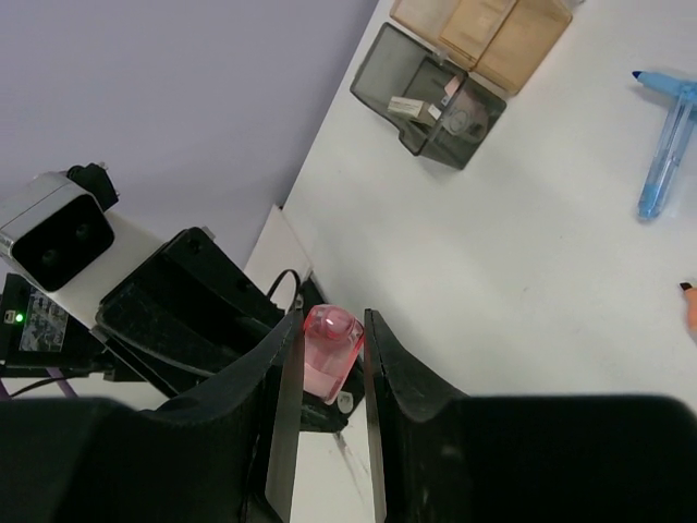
What is the distance between the surface at (398,121) and the surface at (661,226), measured point to point?
A. 27.0 centimeters
B. 40.7 centimeters
A.

For this photo, is the surface at (591,331) or the surface at (429,392) closer to the camera?
A. the surface at (591,331)
B. the surface at (429,392)
B.

What's the depth to the surface at (485,304)?
A. 58.1 centimeters
B. 37.8 centimeters
B.

Depth reading at the surface at (661,226)?
A. 27.8 centimeters
B. 43.0 centimeters
A.

From this vantage point, how far off is the surface at (424,352)?
A. 80.9 centimeters
B. 42.6 centimeters
C. 153.7 centimeters
D. 22.4 centimeters
B.

distance the surface at (469,61) and the surface at (429,392)
A. 33.7 centimeters
B. 60.0 centimeters
A.

